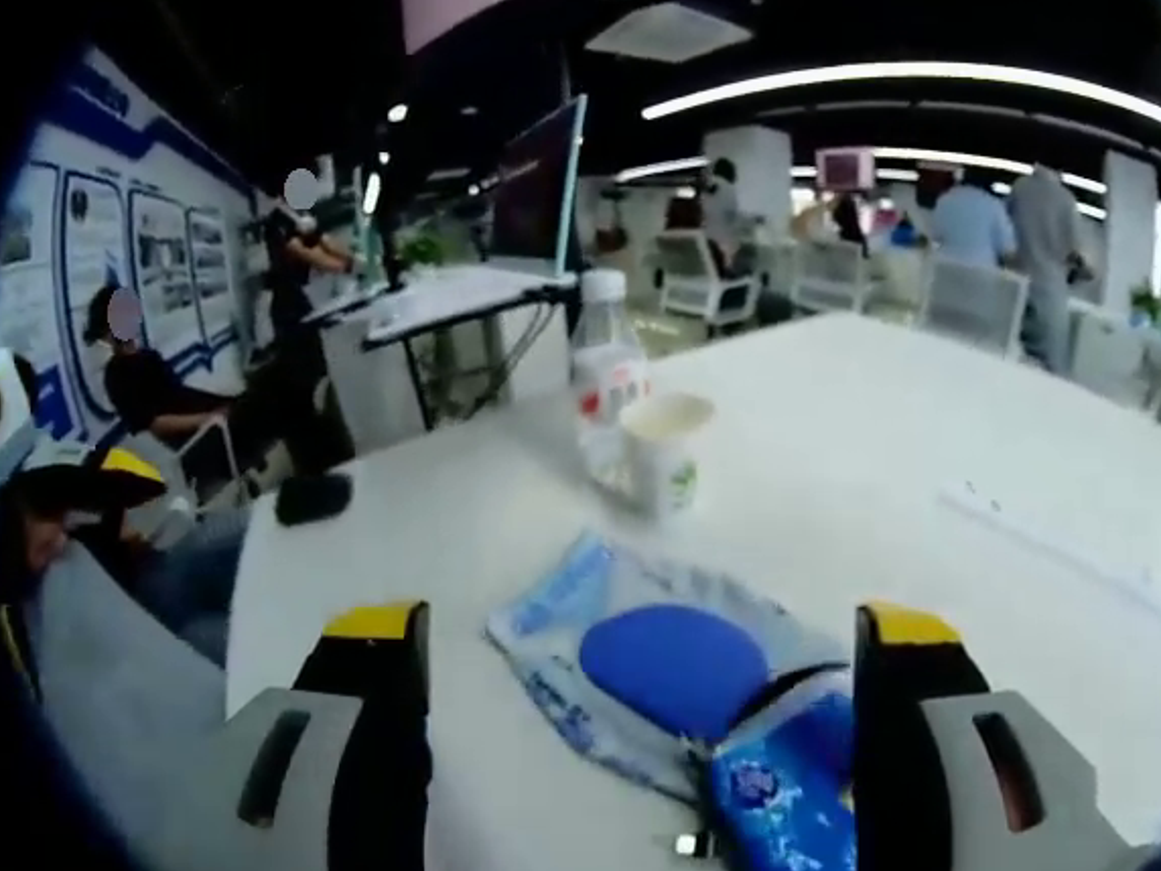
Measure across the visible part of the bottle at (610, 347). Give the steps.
True size ≈ 16.5 cm
Endpoints: (610, 271), (610, 472)
Apparent size = 472 − 271 = 201 px
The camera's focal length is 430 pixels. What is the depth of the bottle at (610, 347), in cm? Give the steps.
Distance = focal length × true size / apparent size = 430 × 16.5 / 201 = 35.3 cm
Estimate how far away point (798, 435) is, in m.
0.434
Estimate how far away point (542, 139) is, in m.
0.519
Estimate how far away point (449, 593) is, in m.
0.263
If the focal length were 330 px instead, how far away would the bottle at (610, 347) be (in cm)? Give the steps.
Distance = focal length × true size / apparent size = 330 × 16.5 / 201 = 27.1 cm
